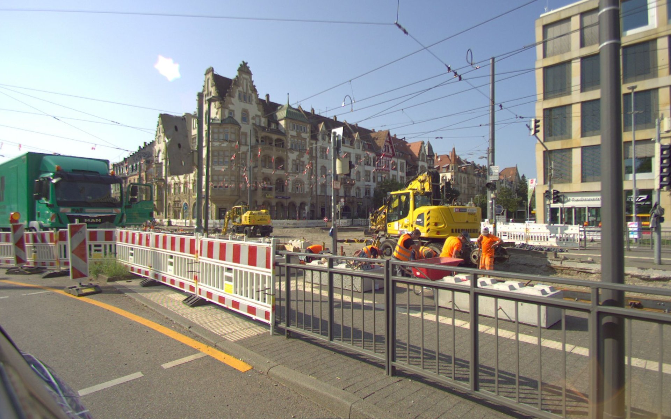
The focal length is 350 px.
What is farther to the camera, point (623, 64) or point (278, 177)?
point (278, 177)

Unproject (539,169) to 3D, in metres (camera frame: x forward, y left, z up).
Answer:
(31.42, -18.88, 3.43)

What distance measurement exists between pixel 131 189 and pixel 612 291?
1561cm

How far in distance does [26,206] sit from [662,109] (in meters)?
38.1

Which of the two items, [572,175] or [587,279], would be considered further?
[572,175]

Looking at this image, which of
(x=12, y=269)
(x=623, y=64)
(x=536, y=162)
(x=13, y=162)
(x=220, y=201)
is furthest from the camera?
(x=220, y=201)

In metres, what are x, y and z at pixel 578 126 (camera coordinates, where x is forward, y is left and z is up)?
(29.41, -20.98, 6.70)

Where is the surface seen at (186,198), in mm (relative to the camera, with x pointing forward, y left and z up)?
(60884, 25171, 1745)

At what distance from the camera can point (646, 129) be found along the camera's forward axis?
26292 mm

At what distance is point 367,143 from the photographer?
7797 centimetres

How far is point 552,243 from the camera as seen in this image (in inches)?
624

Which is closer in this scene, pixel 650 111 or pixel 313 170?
pixel 650 111

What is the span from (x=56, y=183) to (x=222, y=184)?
1675 inches

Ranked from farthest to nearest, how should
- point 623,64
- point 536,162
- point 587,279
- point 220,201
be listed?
point 220,201 > point 536,162 > point 587,279 > point 623,64

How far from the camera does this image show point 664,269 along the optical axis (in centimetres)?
1025

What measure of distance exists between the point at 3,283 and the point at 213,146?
1847 inches

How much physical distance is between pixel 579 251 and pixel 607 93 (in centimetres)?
1552

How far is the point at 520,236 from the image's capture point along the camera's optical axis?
55.4ft

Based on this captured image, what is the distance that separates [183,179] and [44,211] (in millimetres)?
54000

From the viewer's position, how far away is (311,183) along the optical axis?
6533 cm

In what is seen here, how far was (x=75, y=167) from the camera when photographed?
12.0 m

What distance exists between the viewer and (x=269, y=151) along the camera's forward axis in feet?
185

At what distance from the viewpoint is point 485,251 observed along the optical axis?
10.1 meters
